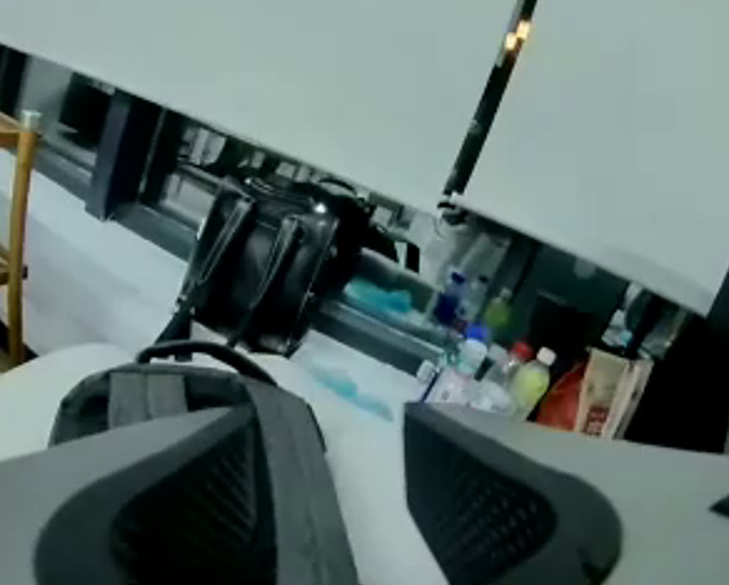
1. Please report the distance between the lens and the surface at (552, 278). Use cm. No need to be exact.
Around 111 centimetres.
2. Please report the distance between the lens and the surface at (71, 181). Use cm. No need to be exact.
Around 92 centimetres.
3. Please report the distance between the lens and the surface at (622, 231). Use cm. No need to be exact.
Around 63 centimetres.
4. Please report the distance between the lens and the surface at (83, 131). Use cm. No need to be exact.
Around 121 centimetres.
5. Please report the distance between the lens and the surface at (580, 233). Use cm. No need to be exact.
Around 65 centimetres.
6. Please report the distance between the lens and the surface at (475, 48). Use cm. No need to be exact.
Around 57 centimetres.
